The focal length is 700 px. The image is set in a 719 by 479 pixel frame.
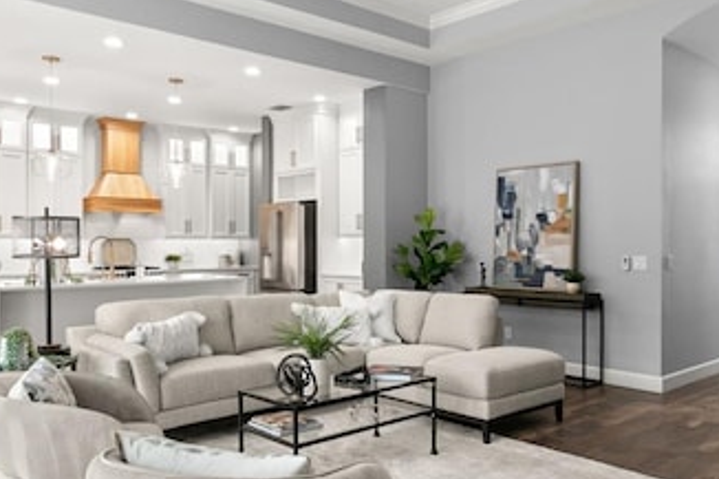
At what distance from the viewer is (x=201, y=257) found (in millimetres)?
10883

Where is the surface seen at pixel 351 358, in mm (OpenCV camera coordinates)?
(-52, 885, 5222)

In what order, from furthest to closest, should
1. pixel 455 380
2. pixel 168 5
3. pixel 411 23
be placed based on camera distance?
pixel 411 23 > pixel 168 5 > pixel 455 380

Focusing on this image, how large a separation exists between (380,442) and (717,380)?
357 cm

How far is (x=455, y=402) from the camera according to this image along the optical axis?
14.8ft

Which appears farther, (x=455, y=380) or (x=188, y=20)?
(x=188, y=20)

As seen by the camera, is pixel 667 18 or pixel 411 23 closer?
pixel 667 18

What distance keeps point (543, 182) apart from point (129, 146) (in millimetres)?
5969

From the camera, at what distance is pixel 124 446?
1.89 m

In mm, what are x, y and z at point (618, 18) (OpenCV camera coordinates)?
(2258, -1922, 5944)

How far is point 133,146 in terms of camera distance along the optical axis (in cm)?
981

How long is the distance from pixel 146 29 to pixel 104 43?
662 mm

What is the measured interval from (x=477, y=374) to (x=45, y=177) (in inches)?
273

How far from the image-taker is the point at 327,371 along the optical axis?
13.7ft

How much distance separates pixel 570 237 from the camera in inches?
249

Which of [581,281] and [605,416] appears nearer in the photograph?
[605,416]

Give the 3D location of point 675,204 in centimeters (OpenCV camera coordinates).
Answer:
(276, -31, 599)

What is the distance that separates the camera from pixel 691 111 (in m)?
6.18

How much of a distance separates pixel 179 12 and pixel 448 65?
307cm

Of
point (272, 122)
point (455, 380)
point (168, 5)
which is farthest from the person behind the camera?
point (272, 122)

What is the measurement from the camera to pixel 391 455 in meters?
4.09

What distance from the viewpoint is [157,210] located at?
992 cm

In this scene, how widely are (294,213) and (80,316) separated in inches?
114
